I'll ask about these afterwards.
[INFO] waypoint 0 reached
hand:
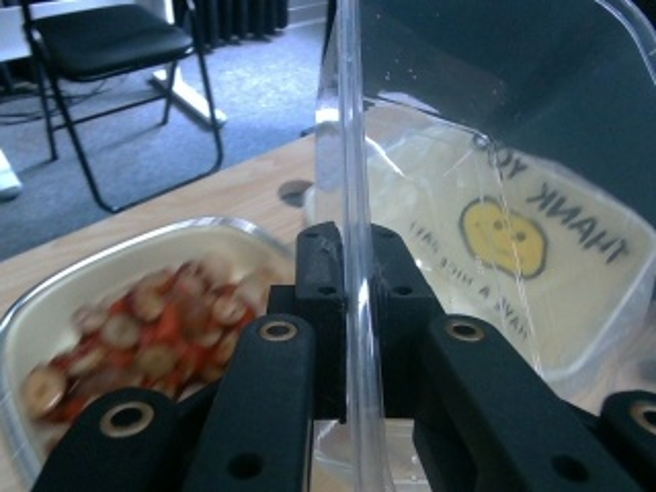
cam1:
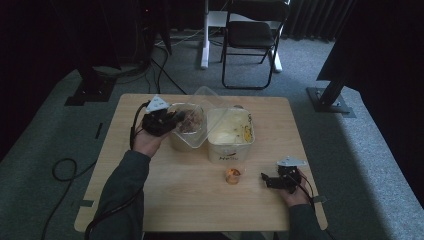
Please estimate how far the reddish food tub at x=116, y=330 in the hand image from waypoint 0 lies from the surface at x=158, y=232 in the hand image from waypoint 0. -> 7.0 cm
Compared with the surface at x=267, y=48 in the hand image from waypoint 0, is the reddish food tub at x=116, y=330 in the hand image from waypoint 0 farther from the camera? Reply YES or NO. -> NO
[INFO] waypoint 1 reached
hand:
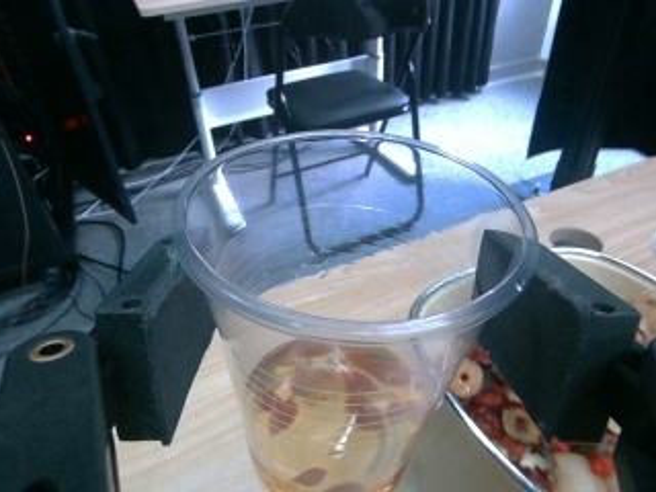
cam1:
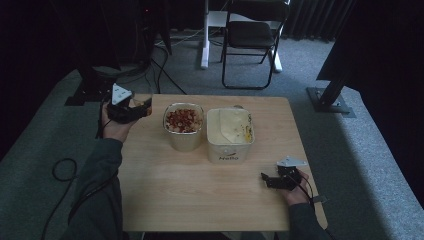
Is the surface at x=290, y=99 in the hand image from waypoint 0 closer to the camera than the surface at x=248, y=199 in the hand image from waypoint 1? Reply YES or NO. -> NO
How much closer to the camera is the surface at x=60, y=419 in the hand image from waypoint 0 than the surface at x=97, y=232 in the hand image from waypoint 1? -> 139.2 cm
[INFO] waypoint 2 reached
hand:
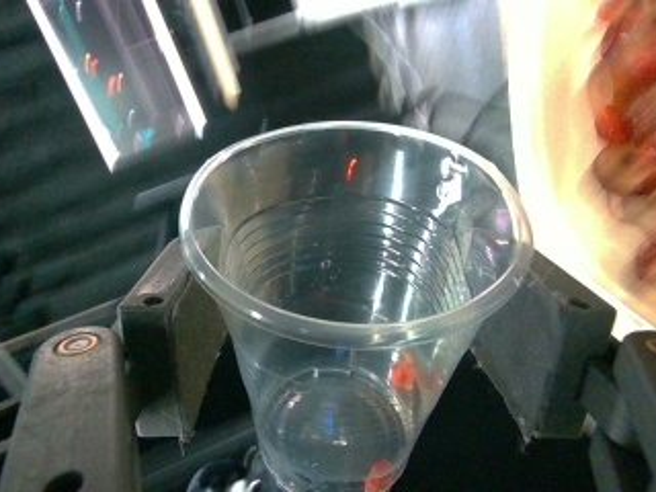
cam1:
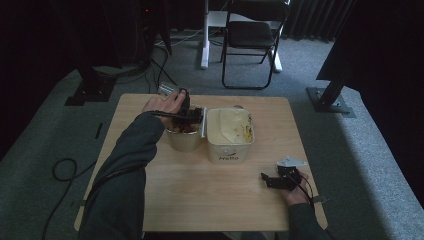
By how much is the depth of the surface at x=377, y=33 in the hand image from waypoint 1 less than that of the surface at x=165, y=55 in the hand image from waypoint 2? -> 24.4 cm
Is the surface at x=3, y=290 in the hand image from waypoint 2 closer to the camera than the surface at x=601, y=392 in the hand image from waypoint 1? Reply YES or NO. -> NO
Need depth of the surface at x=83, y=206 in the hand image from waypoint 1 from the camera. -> 170.9 cm
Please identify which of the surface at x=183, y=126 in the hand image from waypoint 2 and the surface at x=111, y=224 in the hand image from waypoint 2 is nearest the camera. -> The surface at x=183, y=126 in the hand image from waypoint 2
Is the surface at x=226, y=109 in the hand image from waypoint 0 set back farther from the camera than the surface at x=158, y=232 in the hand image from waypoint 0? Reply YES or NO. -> YES
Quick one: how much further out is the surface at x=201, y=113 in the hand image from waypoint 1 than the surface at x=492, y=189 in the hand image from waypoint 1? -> 147.5 cm
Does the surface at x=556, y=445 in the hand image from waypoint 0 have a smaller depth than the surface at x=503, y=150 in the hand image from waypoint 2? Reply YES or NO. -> YES
